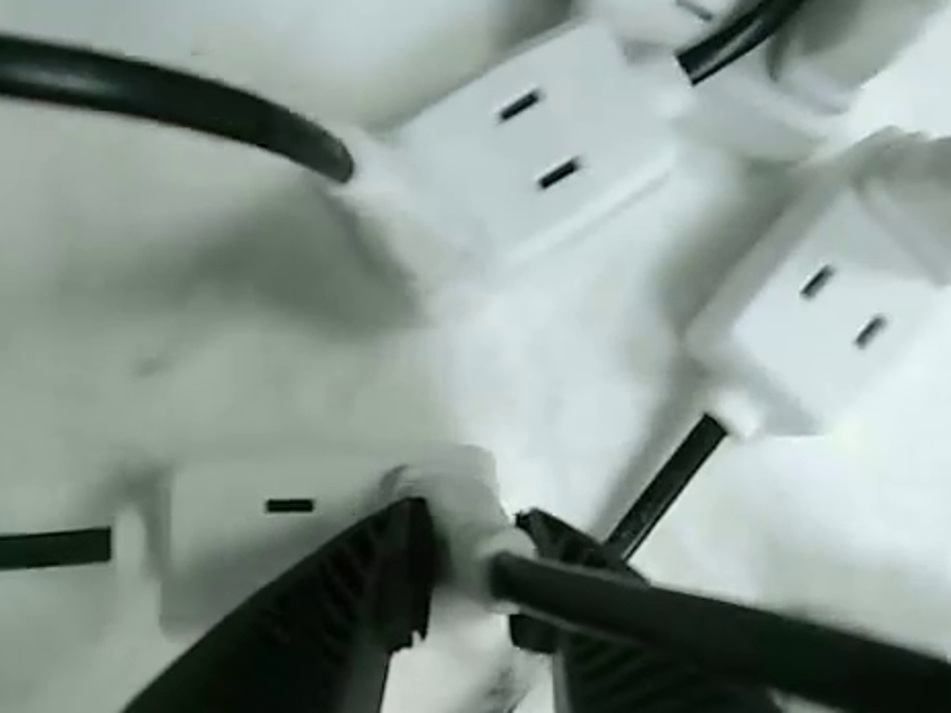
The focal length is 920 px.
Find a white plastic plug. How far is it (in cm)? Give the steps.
Position in the image: (553, 138)
Opposite edges: (480, 76), (560, 242)
Apparent size = sqrt((560 - 480)^2 + (242 - 76)^2) = 184 px
Real size ≈ 2.7 cm
Distance = focal length * real size / apparent size = 920 * 2.7 / 184 = 13.5 cm
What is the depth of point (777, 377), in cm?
15.6
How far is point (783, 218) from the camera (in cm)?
16.7
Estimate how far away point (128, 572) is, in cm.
15.3
